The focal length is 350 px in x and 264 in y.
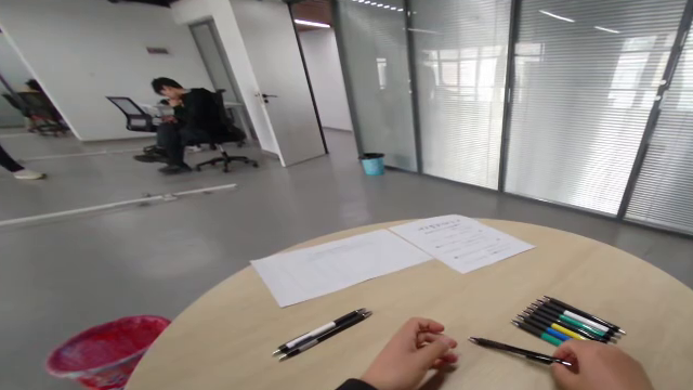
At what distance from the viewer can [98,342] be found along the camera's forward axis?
1407 millimetres

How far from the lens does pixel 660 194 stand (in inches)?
94.15

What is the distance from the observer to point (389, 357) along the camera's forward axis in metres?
0.355

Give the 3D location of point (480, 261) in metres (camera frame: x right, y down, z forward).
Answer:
(0.259, 0.174, 0.646)

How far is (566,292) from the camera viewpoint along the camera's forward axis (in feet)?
1.656

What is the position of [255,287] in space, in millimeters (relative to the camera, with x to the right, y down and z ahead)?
(-155, 221, 680)

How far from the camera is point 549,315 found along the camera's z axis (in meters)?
0.443

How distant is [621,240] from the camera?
76.85 inches

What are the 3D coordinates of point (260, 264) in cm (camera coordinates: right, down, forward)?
(-16.4, 18.8, 77.3)

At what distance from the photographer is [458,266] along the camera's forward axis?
2.104 ft

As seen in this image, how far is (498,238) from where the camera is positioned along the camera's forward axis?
74.1 cm

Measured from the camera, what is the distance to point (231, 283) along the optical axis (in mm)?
703
